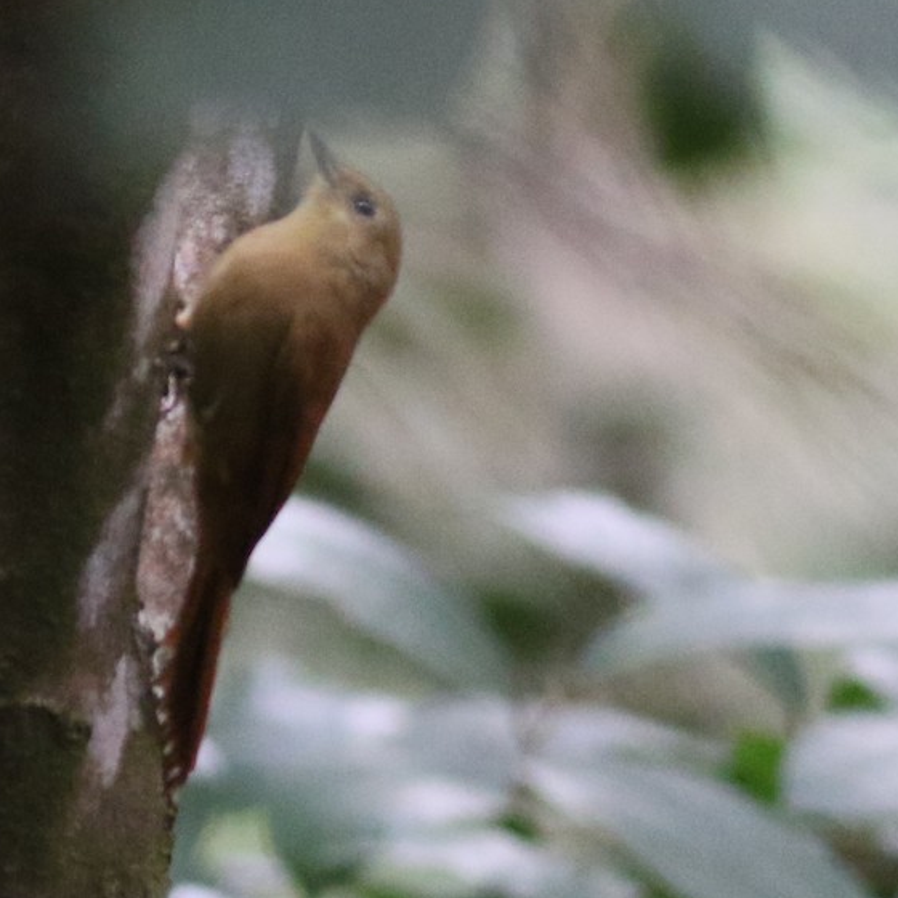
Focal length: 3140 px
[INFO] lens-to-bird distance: 71.5 centimetres
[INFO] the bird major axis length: 14.5 centimetres
